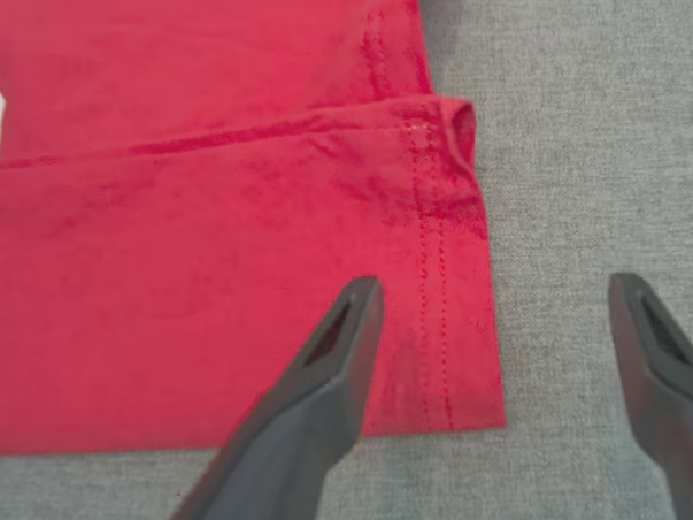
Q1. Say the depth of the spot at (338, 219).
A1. I'd say 6.1 inches.

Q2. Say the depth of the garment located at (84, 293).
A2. I'd say 6.6 inches.

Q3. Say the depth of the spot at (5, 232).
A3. I'd say 7.0 inches.

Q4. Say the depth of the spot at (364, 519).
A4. I'd say 5.5 inches.

